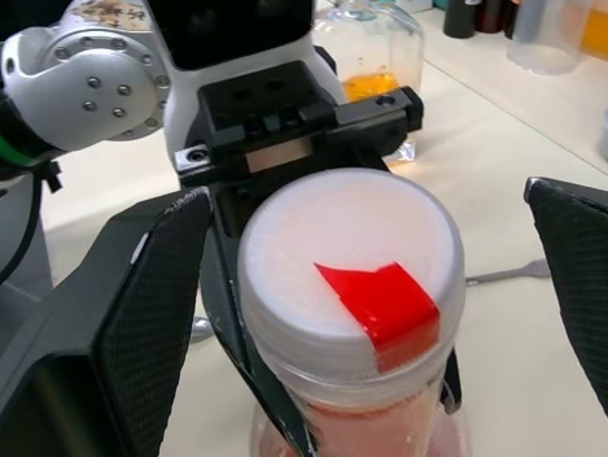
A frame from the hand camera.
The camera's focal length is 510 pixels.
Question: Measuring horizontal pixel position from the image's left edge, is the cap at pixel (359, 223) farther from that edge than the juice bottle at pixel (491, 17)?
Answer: no

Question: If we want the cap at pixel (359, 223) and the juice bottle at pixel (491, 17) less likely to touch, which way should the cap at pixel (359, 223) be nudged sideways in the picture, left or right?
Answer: left

